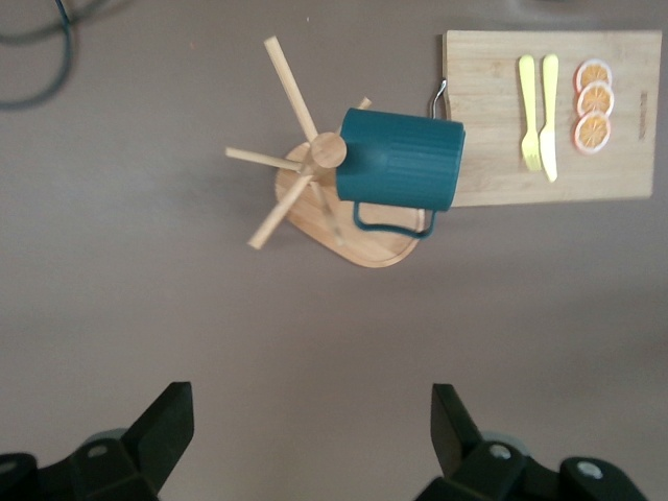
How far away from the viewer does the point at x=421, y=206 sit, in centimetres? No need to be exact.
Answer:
36 centimetres.
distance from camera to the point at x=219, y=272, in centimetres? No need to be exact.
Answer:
56 centimetres.
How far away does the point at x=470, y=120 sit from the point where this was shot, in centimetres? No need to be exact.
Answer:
57 centimetres.
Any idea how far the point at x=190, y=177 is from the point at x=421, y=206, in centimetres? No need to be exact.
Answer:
33 centimetres.
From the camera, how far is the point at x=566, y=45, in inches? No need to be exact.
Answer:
23 inches.
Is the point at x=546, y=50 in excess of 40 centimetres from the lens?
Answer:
Yes.
